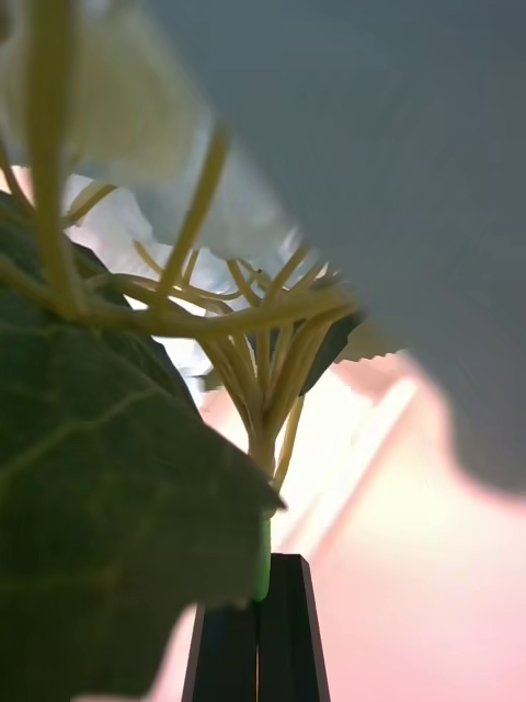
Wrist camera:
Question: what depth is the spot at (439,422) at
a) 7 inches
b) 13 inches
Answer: b) 13 inches

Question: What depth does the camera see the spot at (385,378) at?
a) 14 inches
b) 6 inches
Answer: a) 14 inches

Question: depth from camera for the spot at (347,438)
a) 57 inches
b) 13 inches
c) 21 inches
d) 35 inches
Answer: b) 13 inches

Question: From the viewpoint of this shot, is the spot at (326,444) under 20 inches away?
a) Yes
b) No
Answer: a) Yes

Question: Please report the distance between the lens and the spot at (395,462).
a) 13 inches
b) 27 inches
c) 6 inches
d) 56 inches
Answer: a) 13 inches

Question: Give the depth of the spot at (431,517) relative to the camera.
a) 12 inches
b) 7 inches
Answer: a) 12 inches

